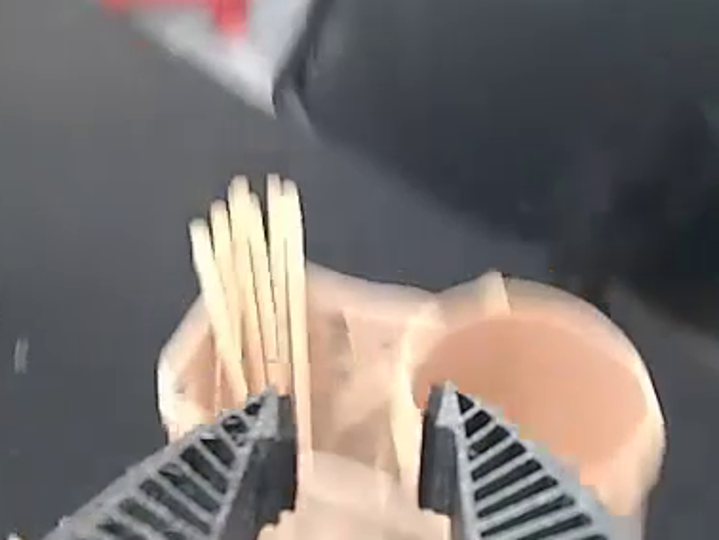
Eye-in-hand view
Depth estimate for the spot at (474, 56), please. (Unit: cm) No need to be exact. roughly 72 centimetres
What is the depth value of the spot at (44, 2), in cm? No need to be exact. roughly 61 centimetres
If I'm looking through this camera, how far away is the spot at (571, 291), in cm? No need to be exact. roughly 49 centimetres
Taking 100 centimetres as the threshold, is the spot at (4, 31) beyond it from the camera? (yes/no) no
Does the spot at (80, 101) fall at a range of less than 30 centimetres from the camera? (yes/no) no
